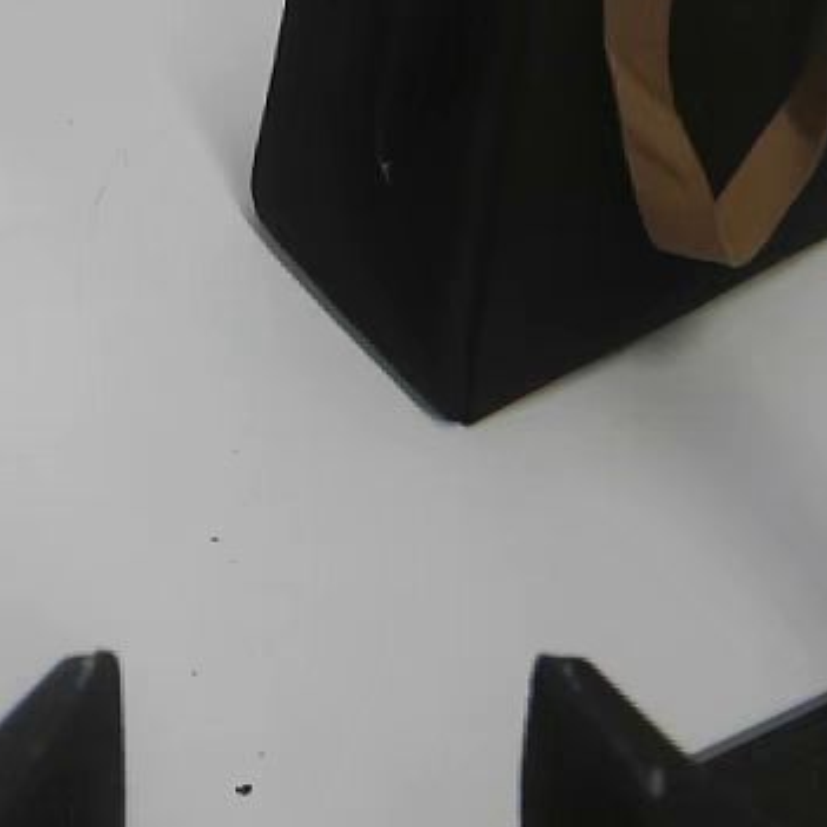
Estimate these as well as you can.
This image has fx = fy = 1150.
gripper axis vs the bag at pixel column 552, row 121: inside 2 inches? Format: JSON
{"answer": false}
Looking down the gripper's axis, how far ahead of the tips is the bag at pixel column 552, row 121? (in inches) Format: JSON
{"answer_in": 10}
